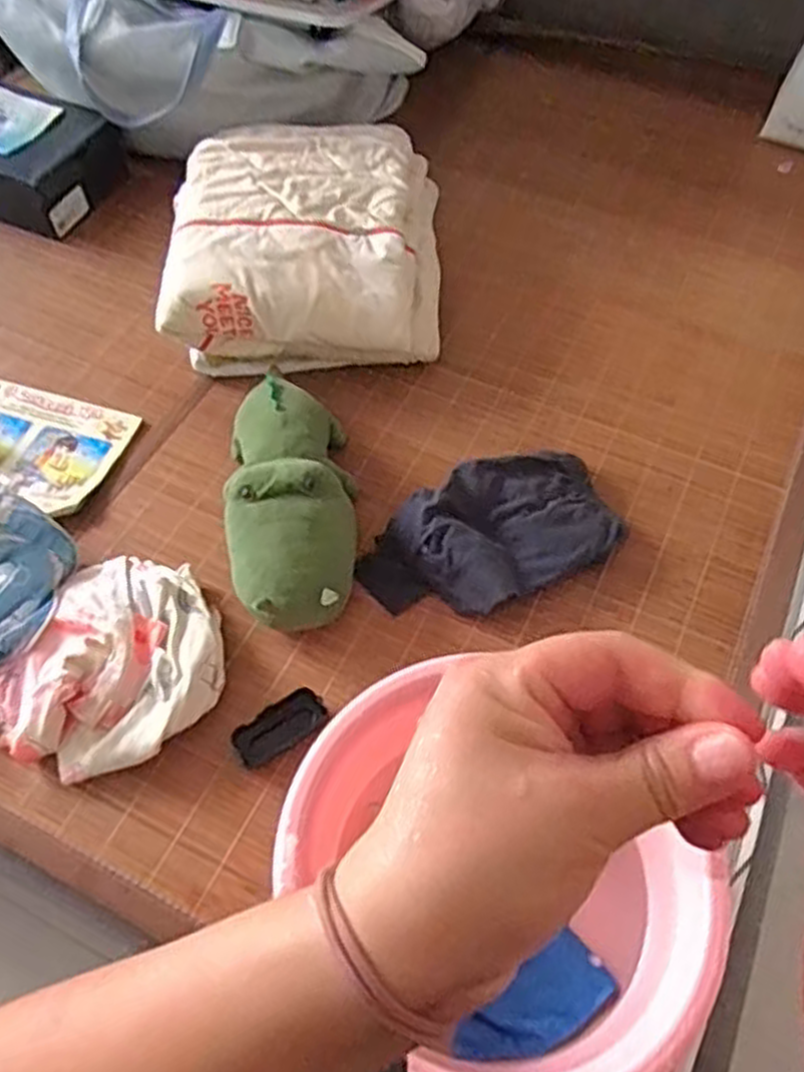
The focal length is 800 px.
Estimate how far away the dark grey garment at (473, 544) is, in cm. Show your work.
Edge pixels: (363, 588), (594, 485)
Physical size ≈ 33.4 cm
Size in the image = √((594 - 363)² + (588 - 485)²) = 253 px
Distance = focal length × physical size / size in the image = 800 × 33.4 / 253 = 105.6 cm
